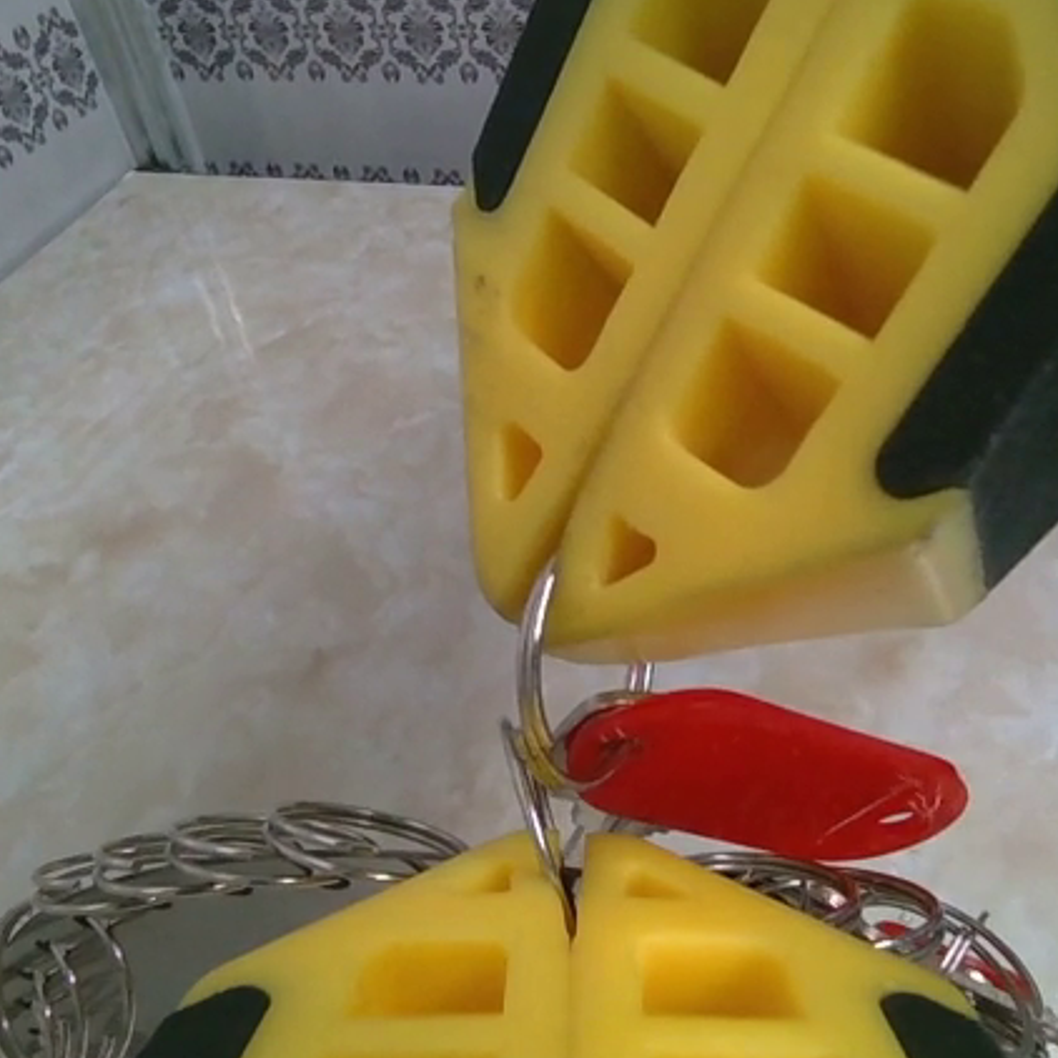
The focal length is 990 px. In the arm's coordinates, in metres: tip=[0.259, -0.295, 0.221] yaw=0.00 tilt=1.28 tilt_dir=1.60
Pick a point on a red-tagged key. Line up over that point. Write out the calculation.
Red-tagged key: at (730, 768)
Where the gripper would land: below the picture
Gap right in the picture ≈ 0.016 m
Gap up in the picture ≈ 0.013 m
Picture right, in the arm's axes = (cos(yaw), sin(yaw)) = (cos(0.00), sin(0.00)) = (1.000, 0.000)
Picture up, in the arm's axes = (-sin(yaw), cos(yaw)) = (0.000, 1.000)
Move = gap right · picture right + gap up · picture up = 0.016 · (1.000, 0.000) + 0.013 · (0.000, 1.000) = (0.016, 0.013) m
Target = tip + move = (0.259, -0.295) + (0.016, 0.013) = (0.275, -0.282) m
Length of the move = √(0.016² + 0.013²) = 0.021 m
Already lined up (within 0.02 m)? 0.021 ≥ 0.02, so no
